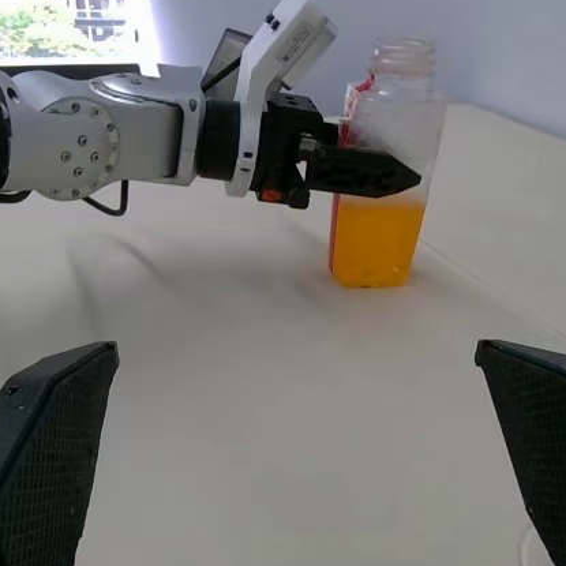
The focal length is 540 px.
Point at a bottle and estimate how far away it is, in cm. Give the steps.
Location: (394, 113)
Edge pixels: (362, 287), (408, 38)
Span in pixels = √((408 - 362)² + (287 - 38)²) = 253 px
Real span ≈ 16.6 cm
Depth = focal length × real span / span in pixels = 540 × 16.6 / 253 = 35.4 cm
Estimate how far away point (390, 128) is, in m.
0.337
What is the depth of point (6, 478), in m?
0.060
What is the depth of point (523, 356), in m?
0.089
